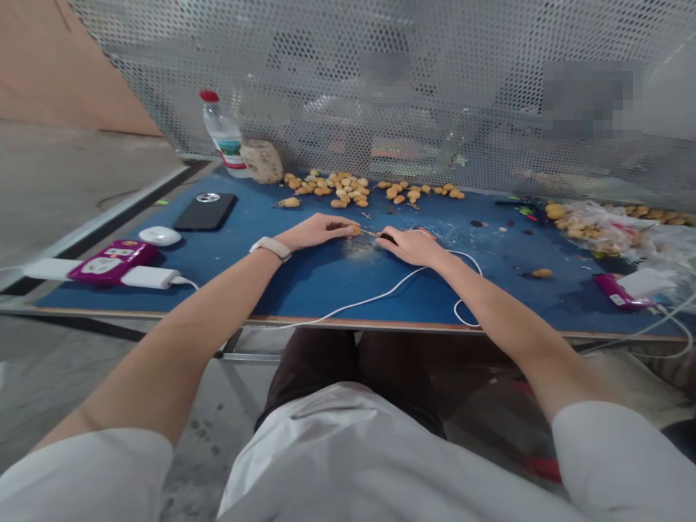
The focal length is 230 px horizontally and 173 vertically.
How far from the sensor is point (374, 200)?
0.613m

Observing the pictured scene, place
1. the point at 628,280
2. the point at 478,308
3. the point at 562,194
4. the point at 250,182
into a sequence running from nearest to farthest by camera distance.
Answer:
the point at 478,308 < the point at 628,280 < the point at 250,182 < the point at 562,194

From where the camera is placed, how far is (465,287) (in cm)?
35.5

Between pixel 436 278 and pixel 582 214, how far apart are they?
531 mm

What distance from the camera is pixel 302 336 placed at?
60.5 centimetres

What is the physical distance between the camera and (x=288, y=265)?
440mm

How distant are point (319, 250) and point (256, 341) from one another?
37.89 inches

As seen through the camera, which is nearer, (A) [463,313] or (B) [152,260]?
(A) [463,313]

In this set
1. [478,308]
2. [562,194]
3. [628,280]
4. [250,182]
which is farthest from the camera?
[562,194]

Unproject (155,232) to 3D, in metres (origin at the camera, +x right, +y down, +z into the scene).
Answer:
(-0.344, -0.067, 0.464)

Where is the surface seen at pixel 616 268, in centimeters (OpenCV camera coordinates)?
(63.7, 2.5, 45.2)

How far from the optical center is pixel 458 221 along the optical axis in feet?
1.832

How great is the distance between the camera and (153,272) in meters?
0.397

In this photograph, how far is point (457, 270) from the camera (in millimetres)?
366

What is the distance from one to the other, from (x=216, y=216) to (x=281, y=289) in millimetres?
291

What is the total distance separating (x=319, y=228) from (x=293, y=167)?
15.31 inches

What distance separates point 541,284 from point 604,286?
13.8cm

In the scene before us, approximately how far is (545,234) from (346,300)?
1.923 feet

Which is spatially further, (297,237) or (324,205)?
(324,205)

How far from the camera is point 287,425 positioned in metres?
0.418

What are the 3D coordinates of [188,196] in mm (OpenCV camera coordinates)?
(-376, -205, 604)

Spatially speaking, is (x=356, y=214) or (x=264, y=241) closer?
(x=264, y=241)

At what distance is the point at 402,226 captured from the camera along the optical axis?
21.25 inches
